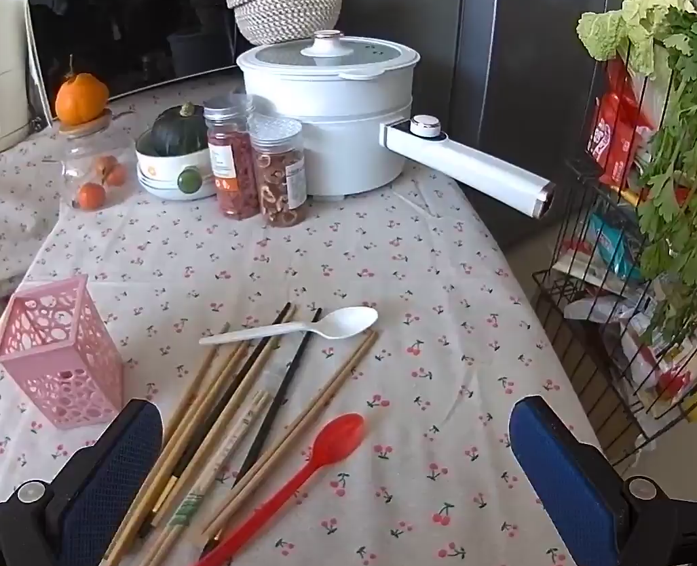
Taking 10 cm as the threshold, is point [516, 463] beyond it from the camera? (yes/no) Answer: Yes
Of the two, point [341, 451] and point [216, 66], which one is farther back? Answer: point [216, 66]
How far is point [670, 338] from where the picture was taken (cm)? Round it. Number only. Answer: 29
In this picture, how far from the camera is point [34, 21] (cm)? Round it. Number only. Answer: 40
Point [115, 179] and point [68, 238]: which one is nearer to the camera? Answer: point [68, 238]
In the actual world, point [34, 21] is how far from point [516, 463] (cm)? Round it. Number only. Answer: 80
